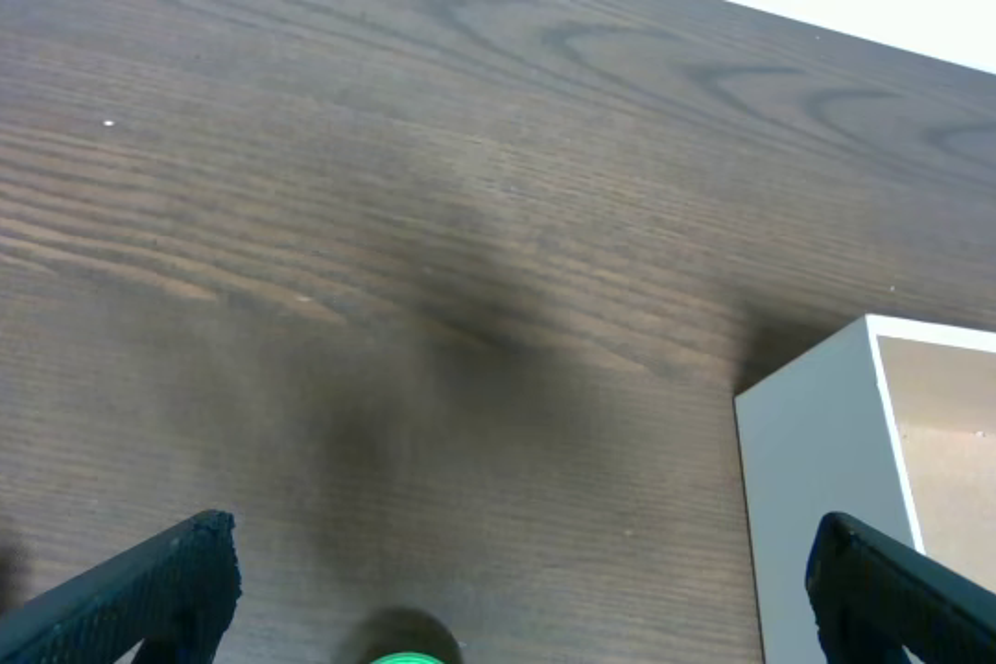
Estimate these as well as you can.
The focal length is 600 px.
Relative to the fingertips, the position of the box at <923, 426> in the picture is higher.
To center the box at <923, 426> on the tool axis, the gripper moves 9.2 inches right and 5.0 inches down.
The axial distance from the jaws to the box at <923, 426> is 8.4 inches.
